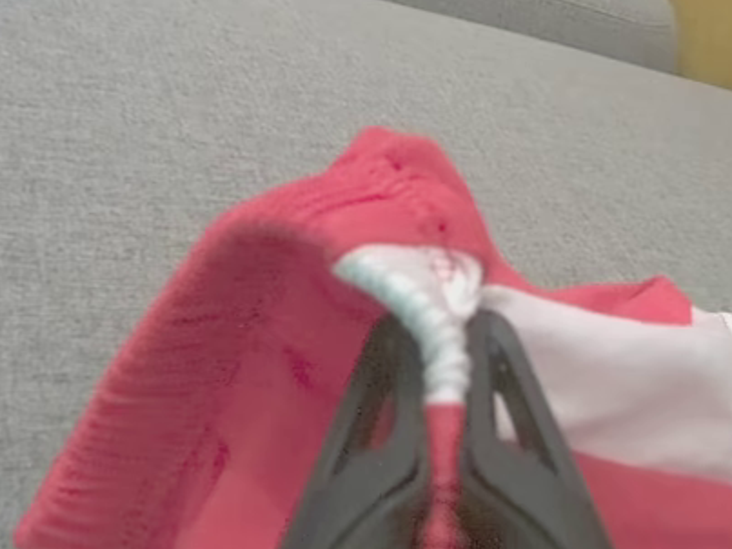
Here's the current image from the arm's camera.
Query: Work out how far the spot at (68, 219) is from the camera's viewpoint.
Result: 225 mm.
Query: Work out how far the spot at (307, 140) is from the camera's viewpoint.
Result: 287 mm.
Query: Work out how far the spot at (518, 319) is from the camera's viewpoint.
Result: 109 mm.
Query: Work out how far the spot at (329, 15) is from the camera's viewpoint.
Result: 377 mm.
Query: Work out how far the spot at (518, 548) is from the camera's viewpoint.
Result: 74 mm.
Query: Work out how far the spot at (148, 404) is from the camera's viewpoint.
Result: 129 mm.
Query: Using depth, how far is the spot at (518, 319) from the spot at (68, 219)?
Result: 150 mm.
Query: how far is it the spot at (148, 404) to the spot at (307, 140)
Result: 170 mm.
